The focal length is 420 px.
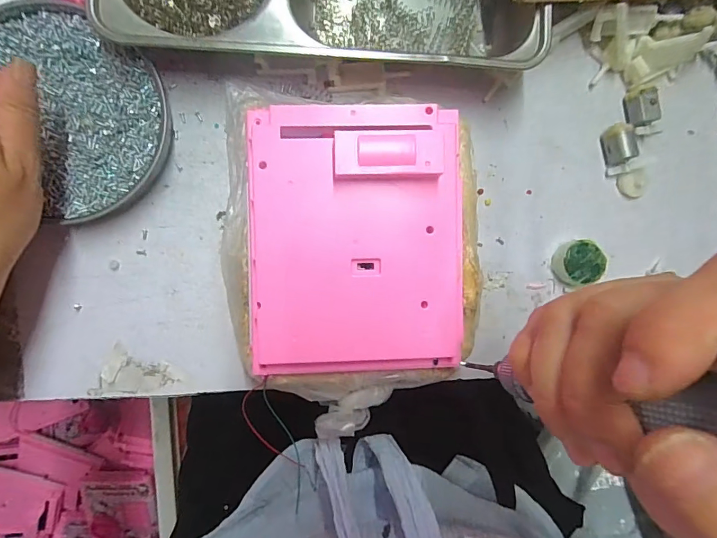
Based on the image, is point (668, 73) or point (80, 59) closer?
point (80, 59)

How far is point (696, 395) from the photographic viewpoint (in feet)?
0.348

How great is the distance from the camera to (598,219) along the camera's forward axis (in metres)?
0.324

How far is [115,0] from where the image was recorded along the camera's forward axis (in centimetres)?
25.0

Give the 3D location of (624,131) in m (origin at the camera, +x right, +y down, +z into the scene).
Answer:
(0.193, -0.099, 0.304)

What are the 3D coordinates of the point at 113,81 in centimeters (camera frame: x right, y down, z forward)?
(-16.1, -12.3, 27.6)

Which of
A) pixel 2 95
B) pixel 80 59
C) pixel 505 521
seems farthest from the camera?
pixel 505 521

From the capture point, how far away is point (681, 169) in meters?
0.326

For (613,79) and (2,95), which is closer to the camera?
(2,95)

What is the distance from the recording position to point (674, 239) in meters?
0.333

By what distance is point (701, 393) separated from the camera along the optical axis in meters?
0.105

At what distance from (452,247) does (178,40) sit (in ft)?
0.692

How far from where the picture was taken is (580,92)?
31.8 cm

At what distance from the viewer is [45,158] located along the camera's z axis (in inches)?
10.73

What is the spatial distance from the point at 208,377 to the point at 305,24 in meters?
0.256

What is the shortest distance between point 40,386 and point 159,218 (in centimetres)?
14.2

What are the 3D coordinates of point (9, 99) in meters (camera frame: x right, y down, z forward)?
(-0.184, -0.089, 0.221)

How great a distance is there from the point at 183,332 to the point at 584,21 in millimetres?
359

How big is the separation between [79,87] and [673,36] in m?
0.415

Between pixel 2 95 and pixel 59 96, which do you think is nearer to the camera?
pixel 2 95

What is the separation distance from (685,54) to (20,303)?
19.78 inches

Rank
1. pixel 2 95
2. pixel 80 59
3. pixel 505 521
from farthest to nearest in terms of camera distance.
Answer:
1. pixel 505 521
2. pixel 80 59
3. pixel 2 95

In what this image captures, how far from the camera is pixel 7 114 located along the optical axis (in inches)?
8.69
